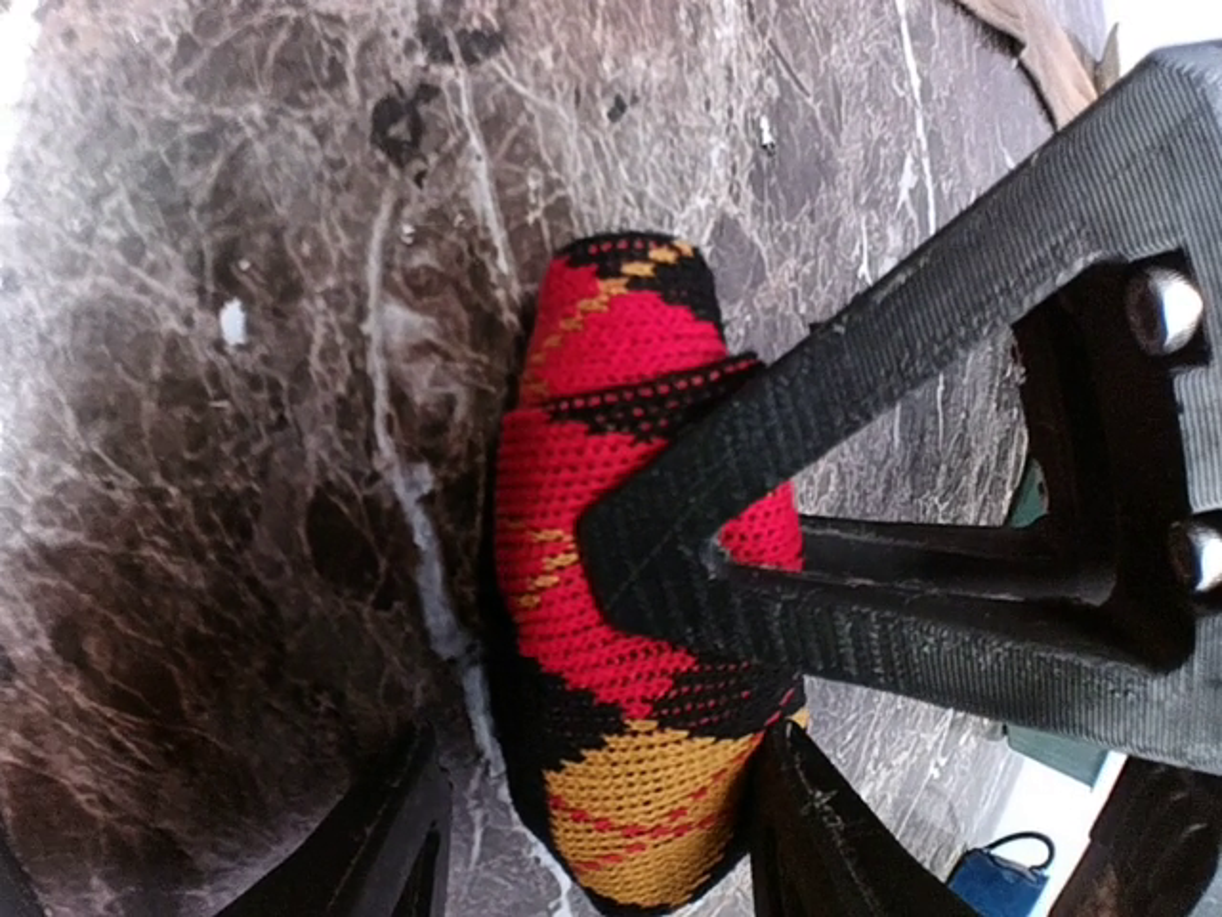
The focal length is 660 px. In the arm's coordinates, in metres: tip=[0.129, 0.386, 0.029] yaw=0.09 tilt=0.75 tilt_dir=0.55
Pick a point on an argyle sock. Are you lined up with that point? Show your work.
Argyle sock: at (631, 736)
Where the gripper would land if it went straight down: (595, 790)
Offset right in the picture ≈ -0.008 m, after correcting for the viewing angle (in raw pixels, the point is right of the landing spot)
Offset up in the picture ≈ 0.021 m
Picture right, in the arm's axes = (cos(yaw), sin(yaw)) = (cos(0.09), sin(0.09)) = (0.996, 0.090)
Picture up, in the arm's axes = (-sin(yaw), cos(yaw)) = (-0.090, 0.996)
Move = offset right × picture right + offset up × picture up = -0.008 × (0.996, 0.090) + 0.021 × (-0.090, 0.996) = (-0.010, 0.020) m
Target = tip + move = (0.129, 0.386) + (-0.010, 0.020) = (0.119, 0.406) m
Length of the move = √((-0.010)² + 0.020²) = 0.022 m
Lined up (within 0.02 m)? 0.022 ≥ 0.02, so no
